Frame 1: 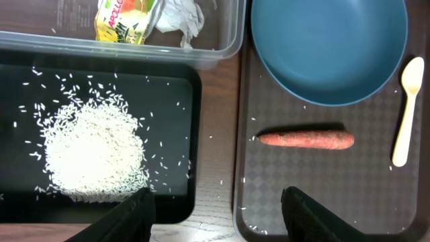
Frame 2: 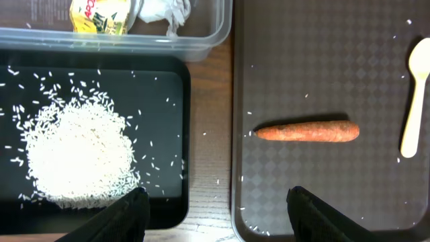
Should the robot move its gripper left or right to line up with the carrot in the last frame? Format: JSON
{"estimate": "right"}
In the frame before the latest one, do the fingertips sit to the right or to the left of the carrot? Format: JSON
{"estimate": "left"}
